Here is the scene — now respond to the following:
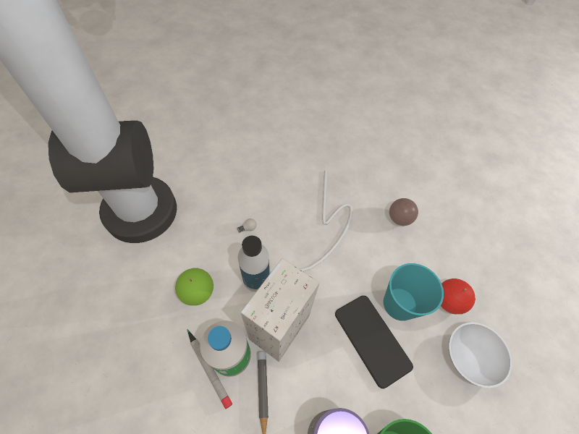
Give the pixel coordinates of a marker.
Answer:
[210, 372]

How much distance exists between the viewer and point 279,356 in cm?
54.7

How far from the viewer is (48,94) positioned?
42.2 cm

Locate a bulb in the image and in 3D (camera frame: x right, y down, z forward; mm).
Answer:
(247,226), at (-82, 18, 704)

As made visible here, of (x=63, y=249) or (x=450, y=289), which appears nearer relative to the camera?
(x=450, y=289)

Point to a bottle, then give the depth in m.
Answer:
(253, 262), 0.557 m

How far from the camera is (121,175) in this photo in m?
0.545

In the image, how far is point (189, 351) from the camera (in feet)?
1.982

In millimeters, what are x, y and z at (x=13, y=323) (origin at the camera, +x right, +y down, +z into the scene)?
(-479, 185, 617)

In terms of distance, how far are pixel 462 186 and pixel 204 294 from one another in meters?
0.601

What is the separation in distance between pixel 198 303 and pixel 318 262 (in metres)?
0.233

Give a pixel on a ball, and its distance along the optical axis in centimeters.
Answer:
(403,212), 69.7 centimeters

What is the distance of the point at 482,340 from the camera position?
2.042 ft

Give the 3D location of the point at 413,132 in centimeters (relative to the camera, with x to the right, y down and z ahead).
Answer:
(30.5, -20.7, 87.3)

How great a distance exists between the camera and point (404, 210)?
0.696 metres

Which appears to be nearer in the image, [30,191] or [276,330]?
[276,330]

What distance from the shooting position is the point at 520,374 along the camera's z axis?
603mm

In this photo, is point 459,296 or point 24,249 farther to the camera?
point 24,249

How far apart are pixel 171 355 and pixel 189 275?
136mm

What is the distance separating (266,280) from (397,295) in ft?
0.981

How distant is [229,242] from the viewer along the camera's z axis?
708 millimetres
